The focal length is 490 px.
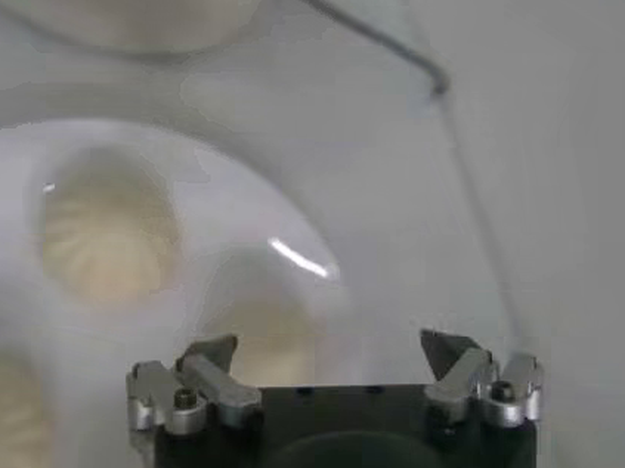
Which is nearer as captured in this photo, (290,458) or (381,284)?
(290,458)

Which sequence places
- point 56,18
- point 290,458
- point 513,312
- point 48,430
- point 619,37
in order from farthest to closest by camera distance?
1. point 513,312
2. point 619,37
3. point 56,18
4. point 48,430
5. point 290,458

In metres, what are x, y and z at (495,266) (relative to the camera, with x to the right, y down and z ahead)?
(0.193, 0.034, 0.510)

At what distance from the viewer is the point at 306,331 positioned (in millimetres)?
356

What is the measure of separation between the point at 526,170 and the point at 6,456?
445 mm

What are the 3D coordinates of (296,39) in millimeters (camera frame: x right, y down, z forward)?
(-16, -188, 470)

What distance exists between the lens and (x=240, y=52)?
0.427m

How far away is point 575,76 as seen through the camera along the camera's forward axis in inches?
16.35

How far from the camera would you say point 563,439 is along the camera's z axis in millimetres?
428

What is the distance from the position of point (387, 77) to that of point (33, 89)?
0.341 metres

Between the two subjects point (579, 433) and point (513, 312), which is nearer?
point (579, 433)

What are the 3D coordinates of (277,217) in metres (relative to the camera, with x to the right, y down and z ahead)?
(-0.026, -0.012, 0.361)

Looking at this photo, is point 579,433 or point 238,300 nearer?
point 238,300

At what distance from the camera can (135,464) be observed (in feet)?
0.902

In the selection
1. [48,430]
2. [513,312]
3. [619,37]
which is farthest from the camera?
[513,312]

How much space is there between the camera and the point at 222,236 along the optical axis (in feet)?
1.135

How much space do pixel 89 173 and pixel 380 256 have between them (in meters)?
0.244

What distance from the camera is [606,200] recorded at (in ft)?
1.298

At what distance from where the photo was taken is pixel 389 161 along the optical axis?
1.569ft

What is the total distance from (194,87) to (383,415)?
0.315 m

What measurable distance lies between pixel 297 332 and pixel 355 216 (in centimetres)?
12.7

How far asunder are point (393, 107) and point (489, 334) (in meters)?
0.250

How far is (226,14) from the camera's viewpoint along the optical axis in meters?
0.421
